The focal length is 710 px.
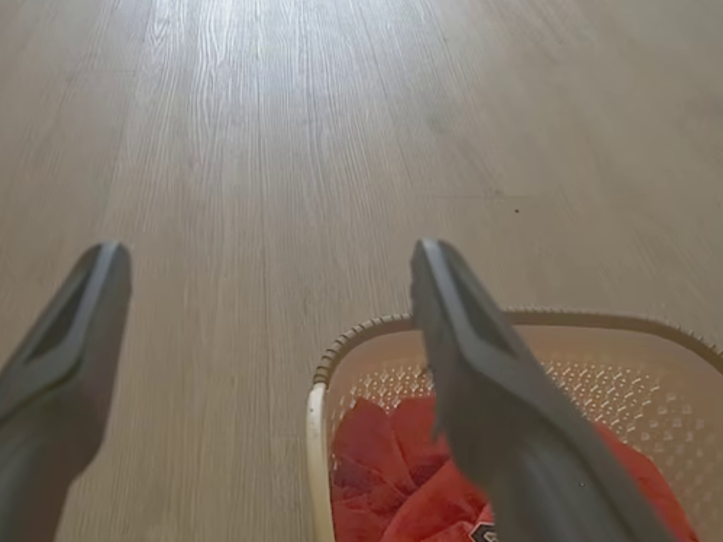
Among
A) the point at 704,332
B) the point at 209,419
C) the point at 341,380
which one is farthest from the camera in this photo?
the point at 704,332

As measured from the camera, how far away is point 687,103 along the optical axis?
1053 millimetres

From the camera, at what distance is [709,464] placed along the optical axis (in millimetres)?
536

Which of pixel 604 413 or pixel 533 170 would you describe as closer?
pixel 604 413

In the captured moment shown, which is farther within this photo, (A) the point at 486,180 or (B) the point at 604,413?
(A) the point at 486,180

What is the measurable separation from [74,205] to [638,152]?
72.5 centimetres

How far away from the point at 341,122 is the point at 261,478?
1.724 feet

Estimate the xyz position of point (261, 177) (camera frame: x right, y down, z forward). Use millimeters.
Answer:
(-127, -117, 873)

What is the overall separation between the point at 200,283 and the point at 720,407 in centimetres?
48.0

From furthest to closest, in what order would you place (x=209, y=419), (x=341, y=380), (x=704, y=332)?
(x=704, y=332) > (x=209, y=419) > (x=341, y=380)

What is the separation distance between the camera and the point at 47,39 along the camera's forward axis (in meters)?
1.080

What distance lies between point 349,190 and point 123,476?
422mm

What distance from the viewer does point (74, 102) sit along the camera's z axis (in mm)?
961

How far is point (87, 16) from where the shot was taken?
113.7cm

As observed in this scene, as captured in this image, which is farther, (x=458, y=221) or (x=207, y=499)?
(x=458, y=221)

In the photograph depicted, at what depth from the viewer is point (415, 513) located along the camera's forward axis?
0.482 meters

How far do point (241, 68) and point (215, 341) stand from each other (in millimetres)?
521

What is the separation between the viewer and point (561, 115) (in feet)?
3.323

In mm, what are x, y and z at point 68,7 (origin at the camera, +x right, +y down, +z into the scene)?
(-518, -462, 1156)

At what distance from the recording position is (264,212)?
828 millimetres

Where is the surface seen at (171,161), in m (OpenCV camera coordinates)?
(-0.246, -0.140, 0.882)

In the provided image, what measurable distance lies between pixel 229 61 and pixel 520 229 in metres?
0.527

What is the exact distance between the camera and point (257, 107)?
979mm
